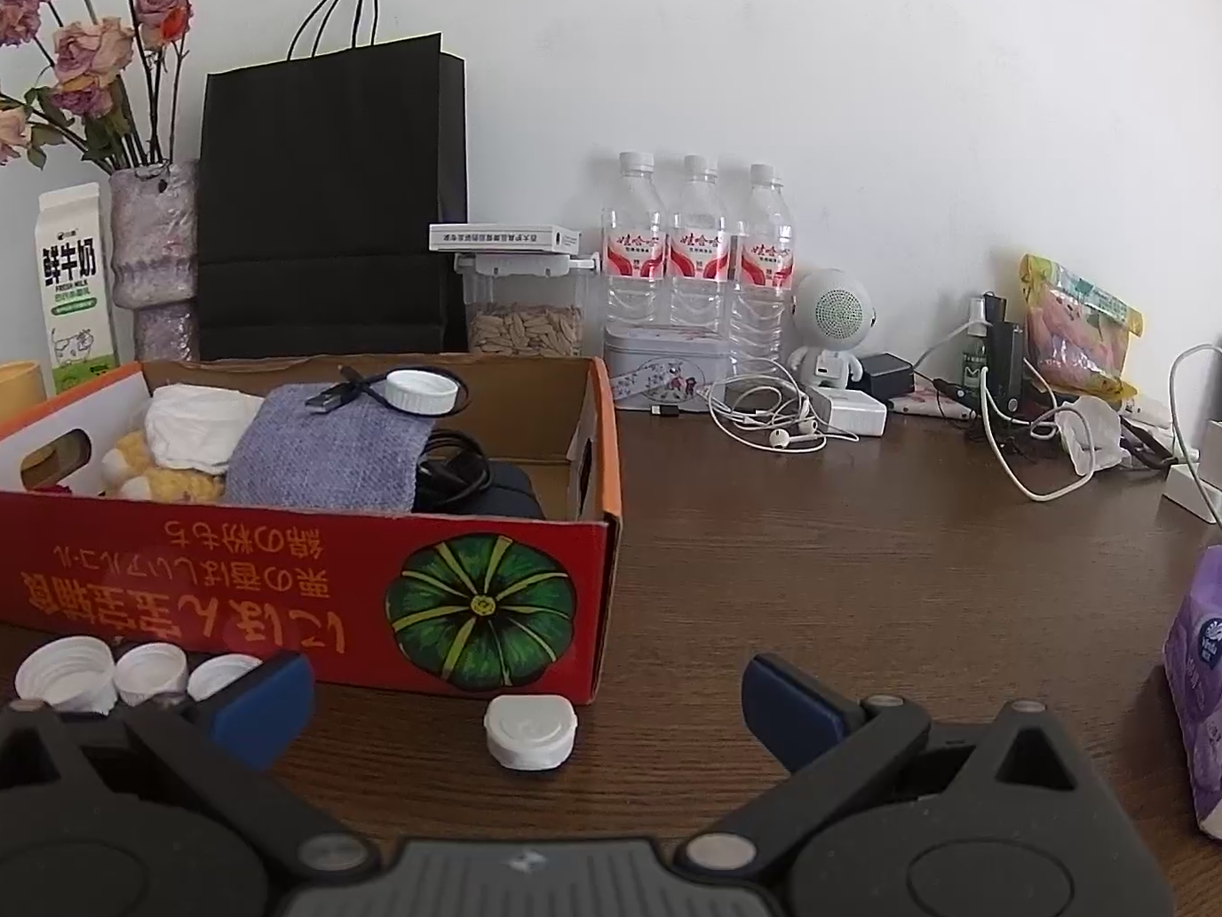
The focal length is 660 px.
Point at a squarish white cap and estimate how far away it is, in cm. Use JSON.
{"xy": [532, 733], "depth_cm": 18.7}
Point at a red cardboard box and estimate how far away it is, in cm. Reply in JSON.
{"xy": [171, 562], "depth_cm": 20.2}
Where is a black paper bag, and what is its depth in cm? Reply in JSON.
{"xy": [329, 197], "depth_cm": 52.0}
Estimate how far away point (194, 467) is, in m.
0.264
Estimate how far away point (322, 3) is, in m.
0.489
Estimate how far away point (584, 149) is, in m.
0.581
